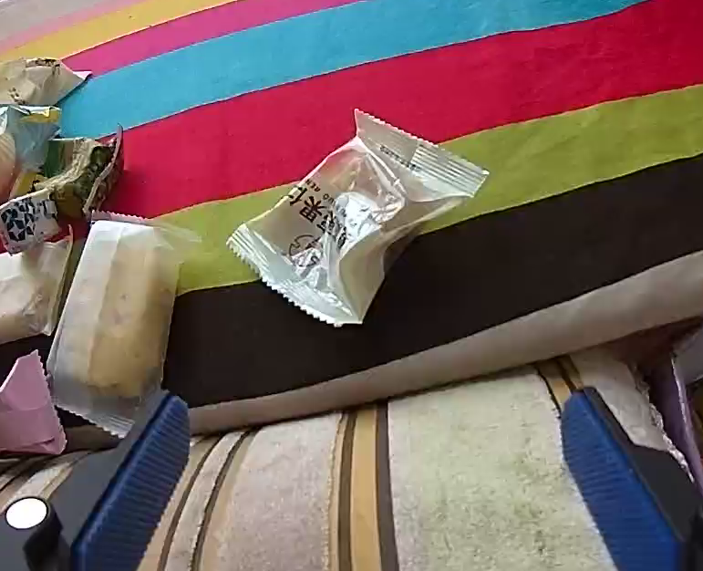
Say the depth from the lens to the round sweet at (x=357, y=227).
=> It's about 0.185 meters away.
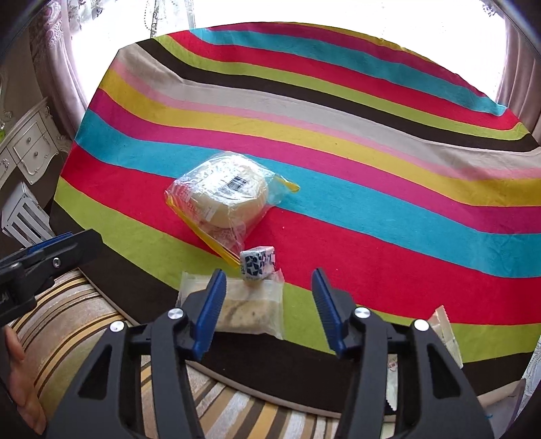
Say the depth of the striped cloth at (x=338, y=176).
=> It's about 0.227 meters away.
